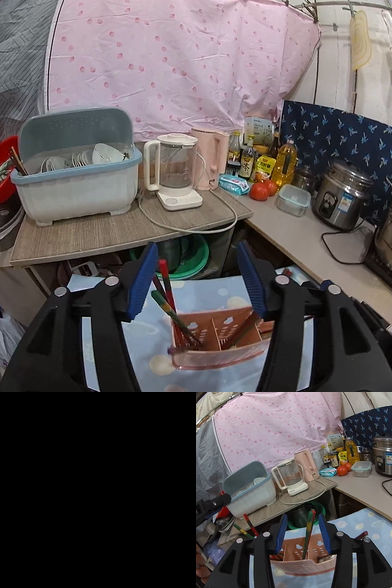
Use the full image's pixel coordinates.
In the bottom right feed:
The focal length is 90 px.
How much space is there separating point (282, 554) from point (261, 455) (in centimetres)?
73.6

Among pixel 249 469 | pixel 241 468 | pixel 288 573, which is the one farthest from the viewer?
pixel 249 469

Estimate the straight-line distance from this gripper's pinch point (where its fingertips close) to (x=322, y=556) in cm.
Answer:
22.1

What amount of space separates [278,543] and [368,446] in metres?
1.083

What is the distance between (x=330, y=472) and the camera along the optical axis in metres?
0.707

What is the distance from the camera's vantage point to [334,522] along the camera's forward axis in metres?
0.364

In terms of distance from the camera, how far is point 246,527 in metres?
0.486

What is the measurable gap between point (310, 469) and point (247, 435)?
0.621 metres

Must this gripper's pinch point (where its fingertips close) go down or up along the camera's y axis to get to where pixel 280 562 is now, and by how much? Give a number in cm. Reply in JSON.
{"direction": "down", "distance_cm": 11.3}

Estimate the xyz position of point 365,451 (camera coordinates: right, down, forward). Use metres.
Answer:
(0.639, -0.367, 0.621)

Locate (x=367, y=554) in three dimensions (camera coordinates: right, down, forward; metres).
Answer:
(0.053, 0.047, 0.040)

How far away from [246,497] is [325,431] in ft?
3.197

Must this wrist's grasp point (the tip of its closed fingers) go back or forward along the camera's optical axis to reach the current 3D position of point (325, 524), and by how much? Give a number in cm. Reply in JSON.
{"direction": "back", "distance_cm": 3.8}

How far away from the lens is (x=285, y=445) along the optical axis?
758 mm

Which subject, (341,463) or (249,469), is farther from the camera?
(341,463)

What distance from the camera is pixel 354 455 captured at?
0.619 metres

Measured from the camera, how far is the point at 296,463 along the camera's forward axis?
62.2cm

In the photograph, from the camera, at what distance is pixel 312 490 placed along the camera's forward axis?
581mm

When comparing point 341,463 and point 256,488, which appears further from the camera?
point 341,463

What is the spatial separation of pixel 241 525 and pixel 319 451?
0.951 meters

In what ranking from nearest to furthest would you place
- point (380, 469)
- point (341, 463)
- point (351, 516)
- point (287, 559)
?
point (287, 559), point (351, 516), point (380, 469), point (341, 463)

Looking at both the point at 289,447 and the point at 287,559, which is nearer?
the point at 287,559

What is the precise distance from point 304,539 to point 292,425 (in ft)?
2.847

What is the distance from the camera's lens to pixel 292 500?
566 mm

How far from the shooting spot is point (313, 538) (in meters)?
0.198

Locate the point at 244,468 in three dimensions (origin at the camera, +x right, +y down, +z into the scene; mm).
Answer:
(-370, -161, 608)

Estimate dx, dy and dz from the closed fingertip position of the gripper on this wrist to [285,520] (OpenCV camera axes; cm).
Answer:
(-2.4, -0.6, -2.1)
